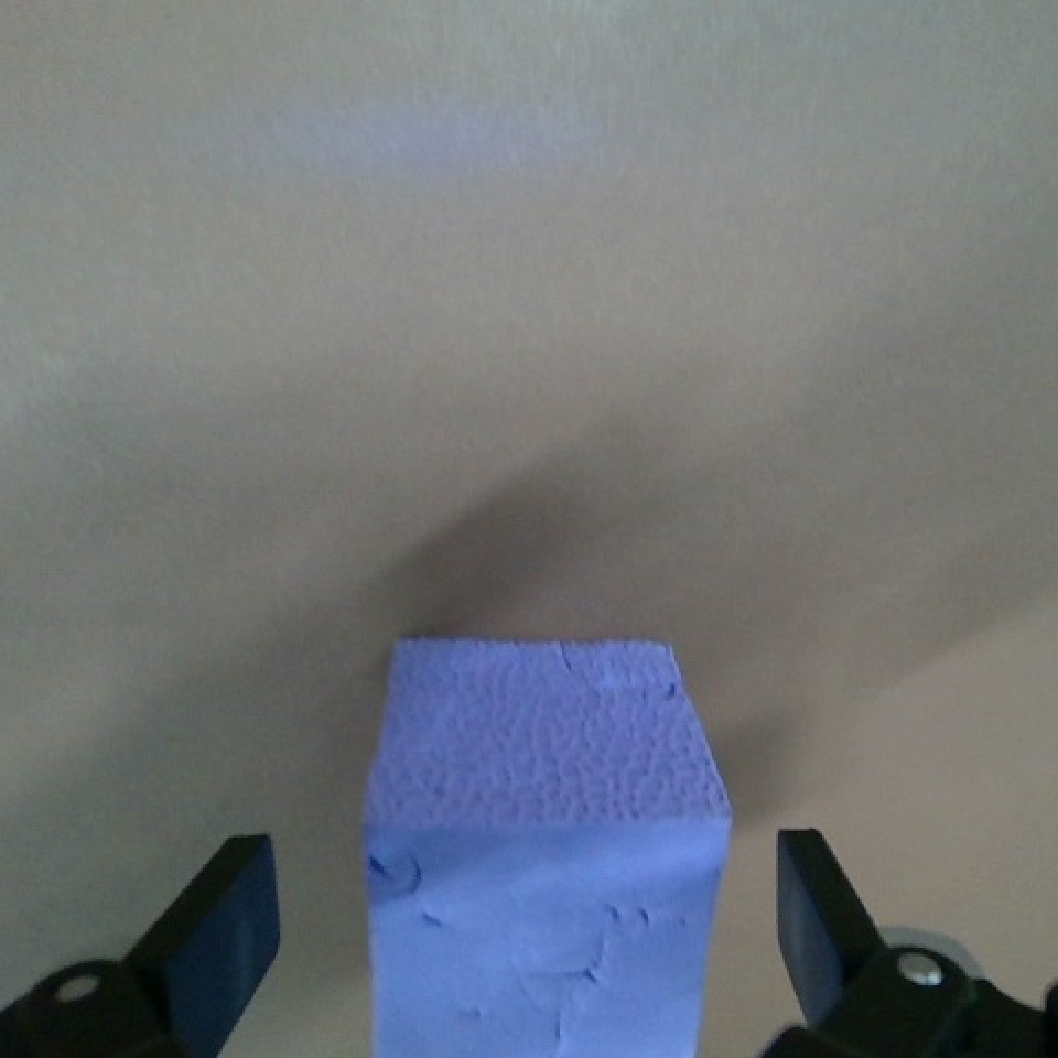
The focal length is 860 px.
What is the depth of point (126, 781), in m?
0.187
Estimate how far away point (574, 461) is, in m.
0.171
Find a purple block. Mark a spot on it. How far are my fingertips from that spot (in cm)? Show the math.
Where the fingertips would meet: pixel (529, 843), depth: about 16.4 cm
Purple block: pixel (547, 816), depth: about 12.7 cm
Forward = object depth - fingertip depth = 12.7 - 16.4 = -3.7 cm
Right of the fingertips: about 0.5 cm
Down from the fingertips: about -1.7 cm
Total distance = sqrt(forward^2 + right^2 + down^2) = sqrt((-3.7)^2 + 0.5^2 + (-1.7)^2) = 4.1 cm
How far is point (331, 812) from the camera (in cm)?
19.5
